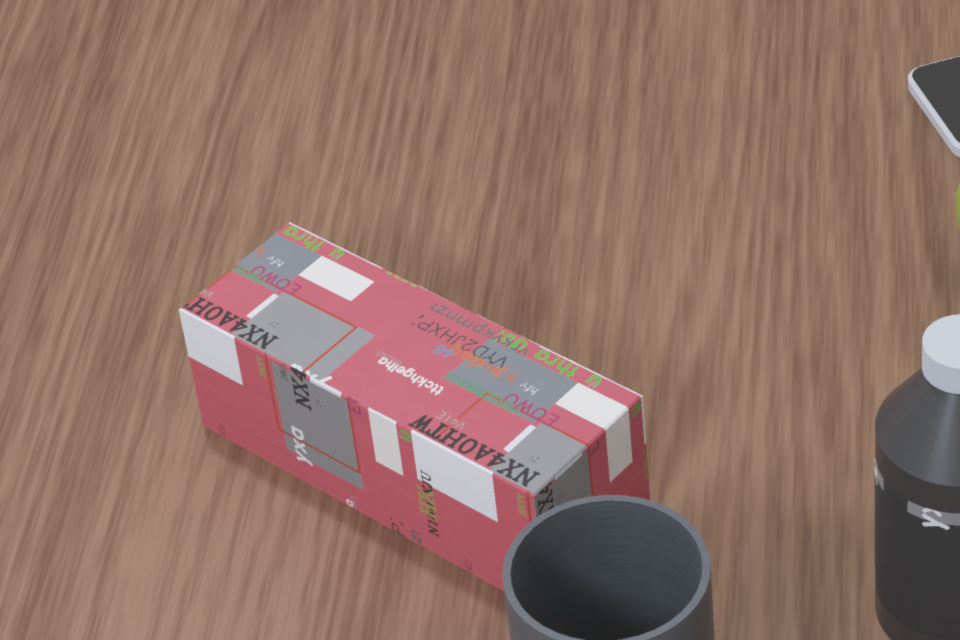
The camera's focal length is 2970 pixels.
How far apart are the point at x=378, y=133 and the point at x=487, y=443 in real space, point to point (meters)? Just the number. Answer: 0.3
Say the depth of the box near x=405, y=400. (in meters) Just the number. Answer: 1.2
Can you measure the box near x=405, y=400 to the point at x=829, y=575 (meters)? Just the number. Answer: 0.2
how far away is the point at x=940, y=635 from the point at x=296, y=237
(in meters) Just the number. Answer: 0.3
Camera-to-point at x=829, y=575 range (meters)? Just the number. Answer: 1.2
How much distance separates the camera from the point at x=296, y=237 (meters)? Just the number. Answer: 1.3
Checking: how far is the point at x=940, y=635 from my camera right now (meters)? Just the number. Answer: 1.2
